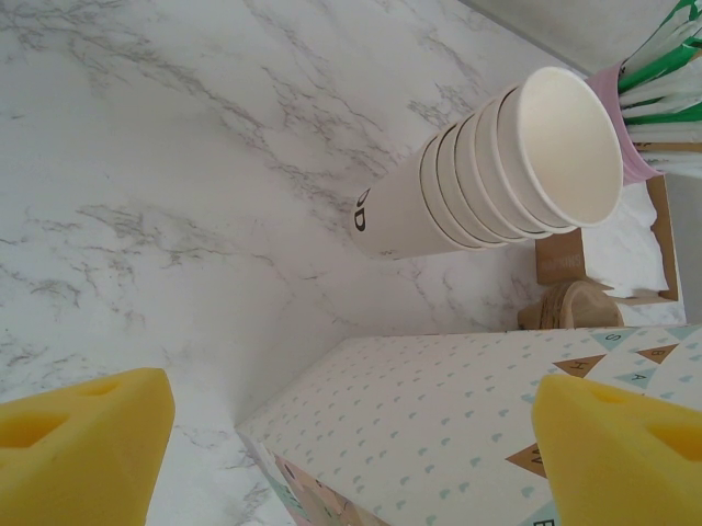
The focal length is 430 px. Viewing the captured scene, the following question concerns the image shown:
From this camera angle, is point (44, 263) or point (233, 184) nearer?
point (44, 263)

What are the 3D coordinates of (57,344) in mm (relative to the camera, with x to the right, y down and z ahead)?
(-173, 49, 251)

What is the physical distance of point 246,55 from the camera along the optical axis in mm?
350

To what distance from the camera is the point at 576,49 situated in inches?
24.73

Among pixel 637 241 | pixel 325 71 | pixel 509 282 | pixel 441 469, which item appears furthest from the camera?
pixel 637 241

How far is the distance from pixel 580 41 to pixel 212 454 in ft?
2.312

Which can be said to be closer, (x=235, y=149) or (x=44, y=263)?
(x=44, y=263)

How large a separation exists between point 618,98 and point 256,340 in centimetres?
34.0

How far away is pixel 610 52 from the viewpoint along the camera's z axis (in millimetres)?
637

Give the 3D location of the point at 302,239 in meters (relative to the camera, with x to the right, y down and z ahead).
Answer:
(-0.038, -0.018, 0.346)

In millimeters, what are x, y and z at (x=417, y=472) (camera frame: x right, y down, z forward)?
(24, 74, 148)

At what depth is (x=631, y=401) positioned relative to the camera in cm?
7.7

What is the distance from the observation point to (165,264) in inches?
11.40

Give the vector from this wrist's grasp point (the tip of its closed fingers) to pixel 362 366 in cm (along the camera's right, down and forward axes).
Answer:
(0.8, 3.6, 17.5)

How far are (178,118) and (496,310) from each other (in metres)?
0.348

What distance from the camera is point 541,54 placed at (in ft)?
1.920

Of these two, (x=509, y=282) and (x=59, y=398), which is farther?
(x=509, y=282)

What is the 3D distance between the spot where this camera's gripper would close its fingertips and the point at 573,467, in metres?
0.045

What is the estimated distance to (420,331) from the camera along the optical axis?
1.286 ft

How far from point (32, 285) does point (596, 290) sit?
1.542 ft

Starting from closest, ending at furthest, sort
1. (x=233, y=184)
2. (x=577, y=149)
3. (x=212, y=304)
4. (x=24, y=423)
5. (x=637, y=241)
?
(x=24, y=423), (x=577, y=149), (x=212, y=304), (x=233, y=184), (x=637, y=241)

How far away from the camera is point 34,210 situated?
25.7 centimetres

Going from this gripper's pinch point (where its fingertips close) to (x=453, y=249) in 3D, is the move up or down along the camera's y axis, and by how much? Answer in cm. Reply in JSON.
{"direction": "up", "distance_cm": 3.9}

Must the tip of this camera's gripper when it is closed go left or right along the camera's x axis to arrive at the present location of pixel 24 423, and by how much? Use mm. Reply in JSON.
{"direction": "left", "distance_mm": 55}

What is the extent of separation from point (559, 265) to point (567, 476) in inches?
17.07

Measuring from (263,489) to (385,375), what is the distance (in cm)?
13.7

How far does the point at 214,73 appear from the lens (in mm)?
332
